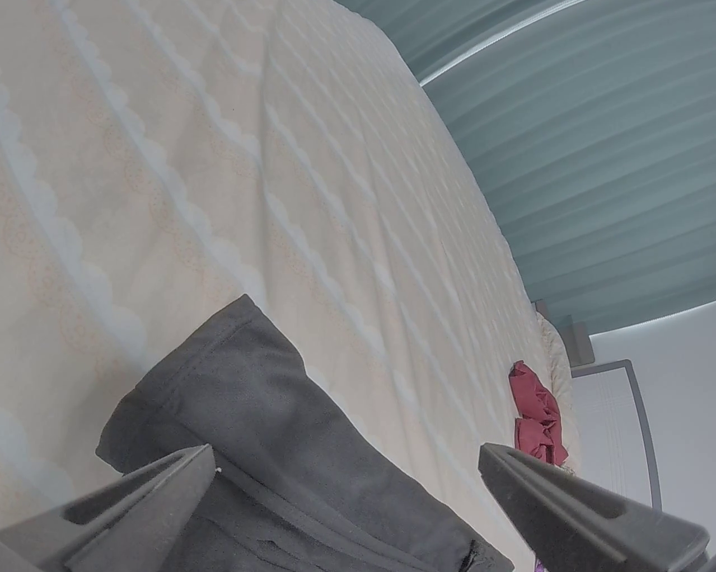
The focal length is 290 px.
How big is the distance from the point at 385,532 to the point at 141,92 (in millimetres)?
399

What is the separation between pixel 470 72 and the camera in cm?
116.5

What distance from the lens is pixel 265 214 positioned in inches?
8.68

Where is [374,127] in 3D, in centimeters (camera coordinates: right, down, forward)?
(3.0, -27.0, 46.6)

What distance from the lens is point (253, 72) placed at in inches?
10.33

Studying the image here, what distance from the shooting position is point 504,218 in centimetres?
150.0

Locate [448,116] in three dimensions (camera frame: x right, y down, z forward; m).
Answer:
(0.452, -0.851, 1.318)

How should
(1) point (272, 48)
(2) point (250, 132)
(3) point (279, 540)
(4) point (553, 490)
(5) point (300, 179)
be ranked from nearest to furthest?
(4) point (553, 490) → (3) point (279, 540) → (2) point (250, 132) → (5) point (300, 179) → (1) point (272, 48)

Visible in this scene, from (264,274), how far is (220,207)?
2.26 inches

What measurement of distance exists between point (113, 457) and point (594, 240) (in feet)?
6.34

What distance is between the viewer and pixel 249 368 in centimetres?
16.2

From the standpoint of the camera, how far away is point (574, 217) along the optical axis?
1.34 meters

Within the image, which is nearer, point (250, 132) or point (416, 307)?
point (250, 132)

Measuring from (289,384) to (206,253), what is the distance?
0.329 ft

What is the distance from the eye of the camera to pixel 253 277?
7.56 inches

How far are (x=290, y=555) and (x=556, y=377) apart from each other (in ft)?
4.49

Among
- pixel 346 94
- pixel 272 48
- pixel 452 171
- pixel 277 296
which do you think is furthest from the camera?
pixel 452 171

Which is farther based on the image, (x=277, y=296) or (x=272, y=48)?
(x=272, y=48)

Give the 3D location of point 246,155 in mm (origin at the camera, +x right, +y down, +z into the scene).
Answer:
(-90, -109, 219)

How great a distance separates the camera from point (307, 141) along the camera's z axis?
0.983 ft

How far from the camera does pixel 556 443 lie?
0.60 m

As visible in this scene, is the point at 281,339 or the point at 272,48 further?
the point at 272,48

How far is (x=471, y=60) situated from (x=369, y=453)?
1.60 metres
